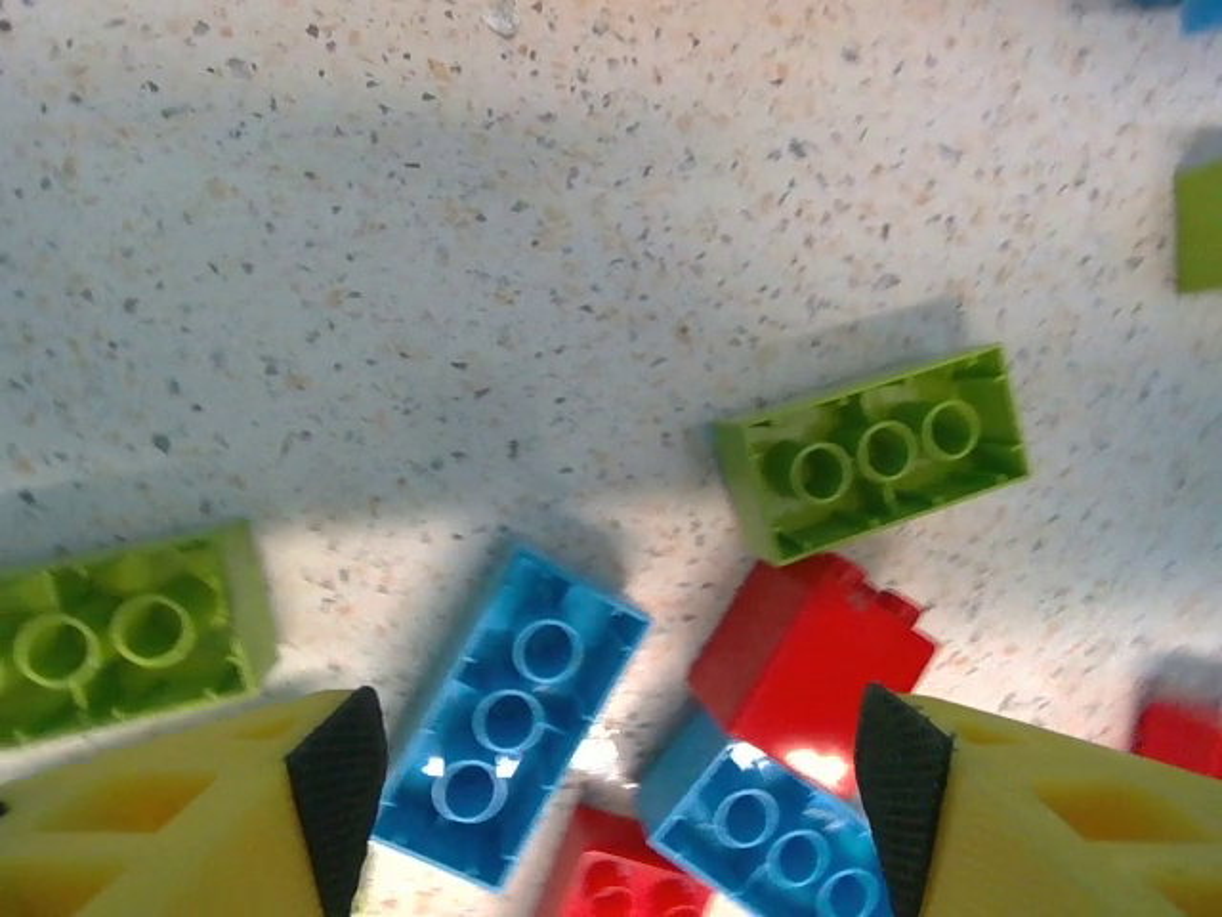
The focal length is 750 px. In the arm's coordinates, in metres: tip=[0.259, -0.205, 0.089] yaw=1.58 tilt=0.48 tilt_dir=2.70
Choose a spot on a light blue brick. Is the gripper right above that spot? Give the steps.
Light blue brick: at (505, 717)
Going straight down, the gripper lands at: (554, 606)
Error right in the image ~ -0.010 m
Error up in the image ~ -0.022 m
Image right, in the arm's axes = (cos(yaw), sin(yaw)) = (cos(1.58), sin(1.58)) = (-0.009, 1.000)
Image up, in the arm's axes = (-sin(yaw), cos(yaw)) = (-1.000, -0.009)
Move = error right * image right + error up * image up = -0.010 * (-0.009, 1.000) + (-0.022) * (-1.000, -0.009) = (0.022, -0.010) m
New position = tip + move = (0.259, -0.205) + (0.022, -0.010) = (0.281, -0.215) m
Distance to move = sqrt(0.022**2 + (-0.010)**2) = 0.024 m
Lined up (within 0.02 m)? 0.024 >= 0.02, so no
